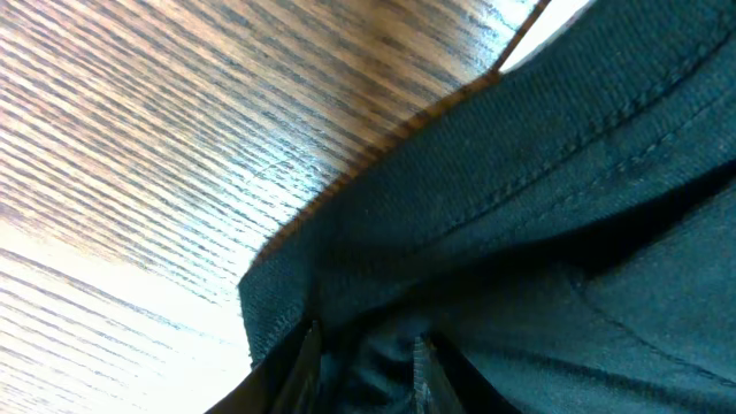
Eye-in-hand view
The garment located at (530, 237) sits 4.8 centimetres from the gripper's fingertips.
